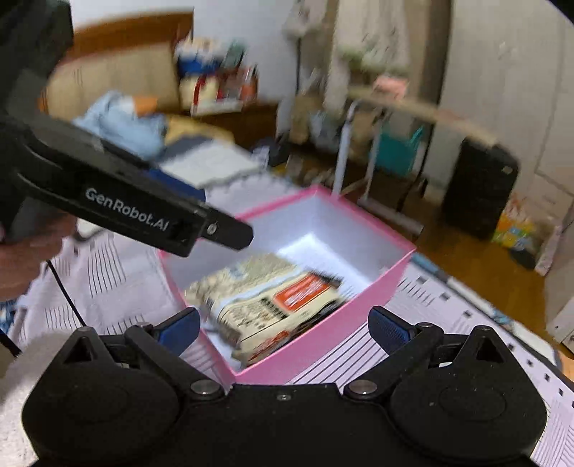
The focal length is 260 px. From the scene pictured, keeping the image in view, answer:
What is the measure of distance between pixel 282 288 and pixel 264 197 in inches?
13.54

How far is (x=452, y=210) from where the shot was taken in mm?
1317

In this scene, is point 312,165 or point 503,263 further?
point 312,165

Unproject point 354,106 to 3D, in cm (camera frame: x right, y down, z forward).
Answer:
(25.4, -51.6, 84.8)

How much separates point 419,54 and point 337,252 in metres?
1.53

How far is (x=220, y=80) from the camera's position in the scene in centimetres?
113.7

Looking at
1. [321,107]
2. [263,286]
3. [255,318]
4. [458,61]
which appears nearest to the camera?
[255,318]

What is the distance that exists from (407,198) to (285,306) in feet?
4.94

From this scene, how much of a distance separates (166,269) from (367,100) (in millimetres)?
837

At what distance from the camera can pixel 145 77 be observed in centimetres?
89.6

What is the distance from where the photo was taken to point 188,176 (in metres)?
0.71

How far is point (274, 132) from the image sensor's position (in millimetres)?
1308

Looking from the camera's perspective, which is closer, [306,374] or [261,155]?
[306,374]

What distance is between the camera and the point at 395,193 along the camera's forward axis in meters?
1.42

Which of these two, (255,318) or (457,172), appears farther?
(457,172)

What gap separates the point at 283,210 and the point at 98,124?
747 millimetres

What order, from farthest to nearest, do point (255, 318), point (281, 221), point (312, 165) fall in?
point (312, 165), point (281, 221), point (255, 318)

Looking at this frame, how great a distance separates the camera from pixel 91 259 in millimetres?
446

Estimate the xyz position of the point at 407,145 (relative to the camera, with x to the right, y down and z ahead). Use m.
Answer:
(0.671, -0.567, 1.275)

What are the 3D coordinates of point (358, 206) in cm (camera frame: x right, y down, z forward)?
(40.0, -23.1, 140.0)

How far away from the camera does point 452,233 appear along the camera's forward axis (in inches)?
51.49

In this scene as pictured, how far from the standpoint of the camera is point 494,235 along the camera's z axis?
124.5 centimetres

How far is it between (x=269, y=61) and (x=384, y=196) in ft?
3.71
